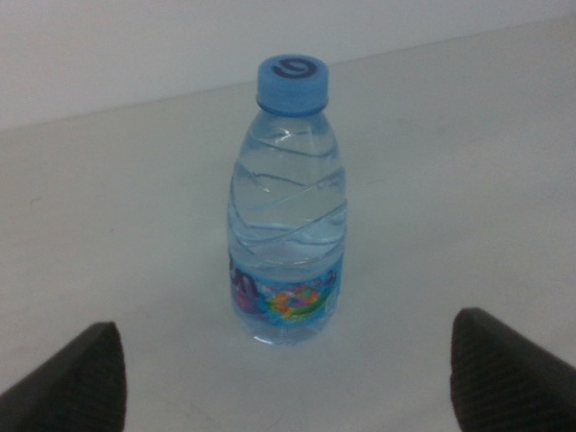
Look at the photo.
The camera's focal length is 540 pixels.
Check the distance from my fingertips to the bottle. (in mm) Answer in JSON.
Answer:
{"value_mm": 153}
